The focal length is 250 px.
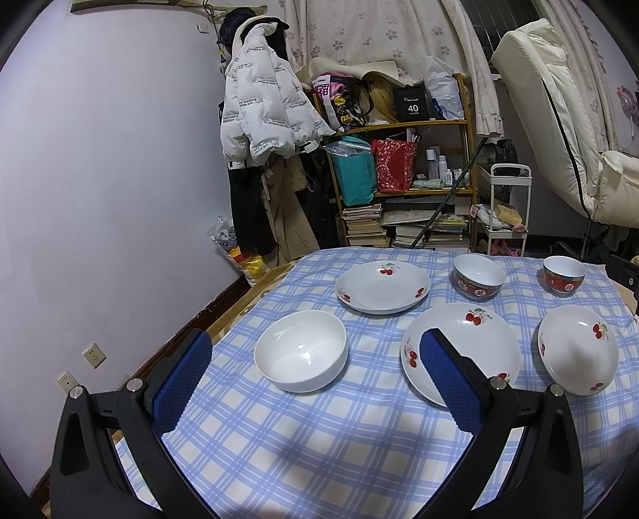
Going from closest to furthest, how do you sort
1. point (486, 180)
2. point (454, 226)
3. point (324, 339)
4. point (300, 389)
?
point (300, 389), point (324, 339), point (486, 180), point (454, 226)

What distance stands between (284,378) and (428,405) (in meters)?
0.212

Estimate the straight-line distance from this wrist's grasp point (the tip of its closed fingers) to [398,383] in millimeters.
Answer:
244

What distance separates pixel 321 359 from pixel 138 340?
1.011 metres

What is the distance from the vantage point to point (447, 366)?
0.079 metres

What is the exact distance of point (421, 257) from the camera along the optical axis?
56.3cm

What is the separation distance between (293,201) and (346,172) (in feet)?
0.967

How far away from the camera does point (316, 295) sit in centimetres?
51.7

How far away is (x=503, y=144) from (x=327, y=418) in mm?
1052

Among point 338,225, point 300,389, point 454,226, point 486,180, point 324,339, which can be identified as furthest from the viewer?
point 338,225

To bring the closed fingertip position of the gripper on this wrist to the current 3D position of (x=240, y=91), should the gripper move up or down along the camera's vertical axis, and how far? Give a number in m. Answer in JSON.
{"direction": "up", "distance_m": 0.685}

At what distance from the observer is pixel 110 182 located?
29.30 inches

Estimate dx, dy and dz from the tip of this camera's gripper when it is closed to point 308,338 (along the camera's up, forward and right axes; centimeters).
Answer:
(-9.3, 25.6, -1.2)

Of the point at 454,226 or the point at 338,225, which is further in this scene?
the point at 338,225

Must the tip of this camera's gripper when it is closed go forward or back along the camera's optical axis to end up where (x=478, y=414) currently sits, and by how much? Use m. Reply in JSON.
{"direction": "back", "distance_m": 0.076}

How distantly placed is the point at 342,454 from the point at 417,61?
1.485m

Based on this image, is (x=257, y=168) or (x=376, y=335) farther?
(x=257, y=168)

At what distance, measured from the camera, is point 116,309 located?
800mm

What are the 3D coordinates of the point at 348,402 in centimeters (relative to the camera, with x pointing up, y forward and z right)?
(-19.3, 29.3, 4.4)

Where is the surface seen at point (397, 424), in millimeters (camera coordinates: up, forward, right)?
(-204, 244, 100)

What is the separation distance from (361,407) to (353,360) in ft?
0.276

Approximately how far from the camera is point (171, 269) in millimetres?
1050

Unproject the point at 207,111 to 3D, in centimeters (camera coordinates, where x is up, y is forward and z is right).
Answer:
(83.5, 110.4, -60.7)

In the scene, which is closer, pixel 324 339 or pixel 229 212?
pixel 324 339

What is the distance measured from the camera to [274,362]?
358 millimetres

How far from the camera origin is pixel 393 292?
1.559 feet

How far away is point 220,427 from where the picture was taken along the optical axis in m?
0.275
